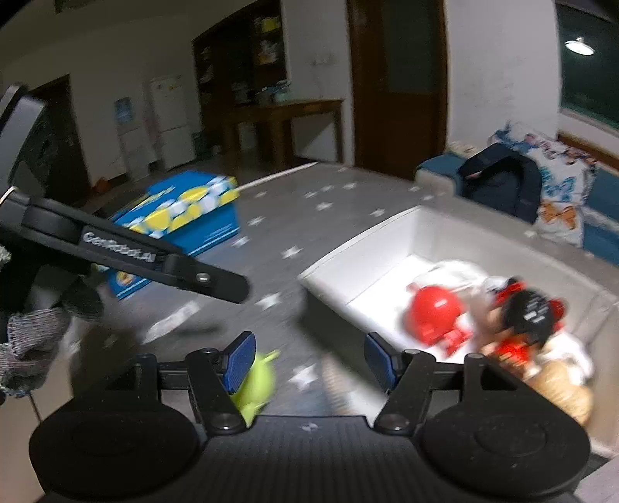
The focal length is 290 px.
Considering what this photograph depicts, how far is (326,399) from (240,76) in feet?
14.285

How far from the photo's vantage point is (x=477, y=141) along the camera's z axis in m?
1.569

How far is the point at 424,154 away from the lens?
82.30 inches

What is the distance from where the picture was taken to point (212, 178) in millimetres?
411

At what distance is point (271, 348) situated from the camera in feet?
0.863

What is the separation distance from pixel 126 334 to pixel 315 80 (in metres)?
2.733

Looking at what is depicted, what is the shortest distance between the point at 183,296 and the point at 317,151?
8.835 ft

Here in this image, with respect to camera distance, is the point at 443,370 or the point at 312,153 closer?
the point at 443,370

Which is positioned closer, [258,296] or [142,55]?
[258,296]

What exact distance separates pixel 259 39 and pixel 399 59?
1.777 m

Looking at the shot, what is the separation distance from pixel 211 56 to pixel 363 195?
4.283m

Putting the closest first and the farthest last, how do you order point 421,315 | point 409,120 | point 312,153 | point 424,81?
point 421,315 → point 424,81 → point 409,120 → point 312,153

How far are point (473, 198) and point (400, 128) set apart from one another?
1.384 meters

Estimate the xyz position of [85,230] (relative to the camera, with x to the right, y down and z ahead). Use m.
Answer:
(-0.096, -0.016, 0.096)

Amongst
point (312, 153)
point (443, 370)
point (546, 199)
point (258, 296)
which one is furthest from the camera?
point (312, 153)

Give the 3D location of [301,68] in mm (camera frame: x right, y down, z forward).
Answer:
(-82, -1952, 2320)

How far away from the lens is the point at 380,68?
2.005 metres

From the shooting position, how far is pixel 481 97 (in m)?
1.387

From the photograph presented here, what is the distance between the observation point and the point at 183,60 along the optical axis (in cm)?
333.9

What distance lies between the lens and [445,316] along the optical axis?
0.224 m

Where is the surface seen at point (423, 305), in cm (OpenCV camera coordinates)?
(10.0, 3.3, 23.9)

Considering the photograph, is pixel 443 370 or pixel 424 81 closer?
pixel 443 370

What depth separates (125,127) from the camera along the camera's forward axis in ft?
10.689
